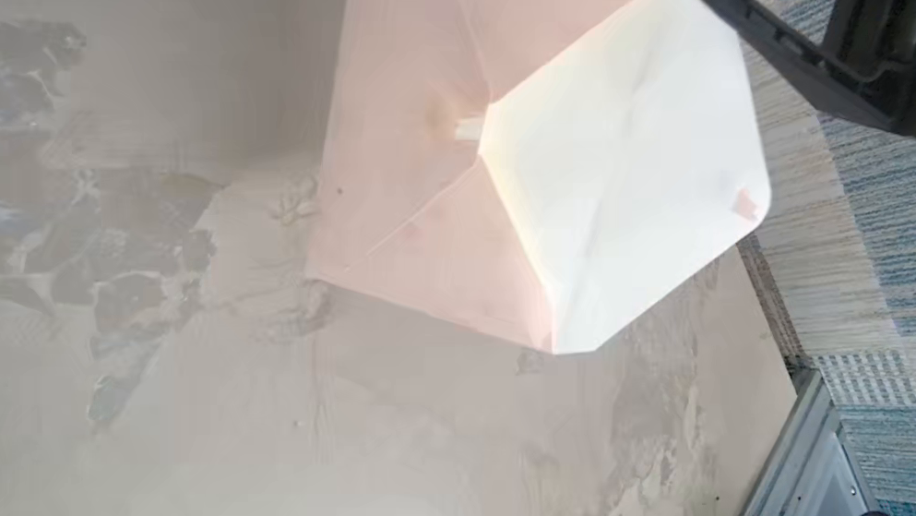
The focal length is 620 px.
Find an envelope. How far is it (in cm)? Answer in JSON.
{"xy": [529, 128], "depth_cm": 21.9}
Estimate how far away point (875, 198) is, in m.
0.618
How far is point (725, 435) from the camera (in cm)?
58.4
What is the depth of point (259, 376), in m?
0.319
